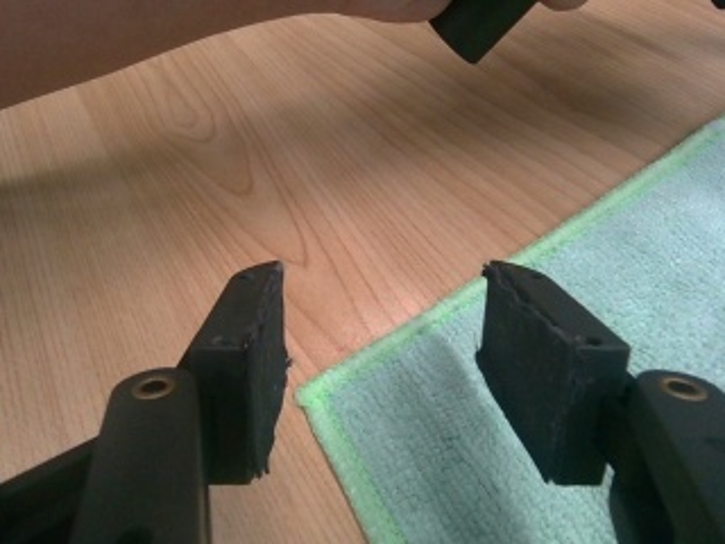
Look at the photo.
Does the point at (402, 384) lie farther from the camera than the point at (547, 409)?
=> Yes.
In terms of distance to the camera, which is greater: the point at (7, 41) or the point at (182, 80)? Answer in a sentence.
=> Between the point at (7, 41) and the point at (182, 80), the more distant from the lens is the point at (182, 80).
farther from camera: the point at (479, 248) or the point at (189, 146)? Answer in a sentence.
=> Between the point at (479, 248) and the point at (189, 146), the one lying at greater depth is the point at (189, 146).
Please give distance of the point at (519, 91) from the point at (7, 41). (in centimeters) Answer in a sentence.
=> Measured point to point, the point at (519, 91) and the point at (7, 41) are 17 centimetres apart.
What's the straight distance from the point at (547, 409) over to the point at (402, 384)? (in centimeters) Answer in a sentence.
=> Taking depth into account, the point at (547, 409) and the point at (402, 384) are 5 centimetres apart.
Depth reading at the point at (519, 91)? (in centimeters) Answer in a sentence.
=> Relative to the camera, the point at (519, 91) sits at a depth of 20 centimetres.
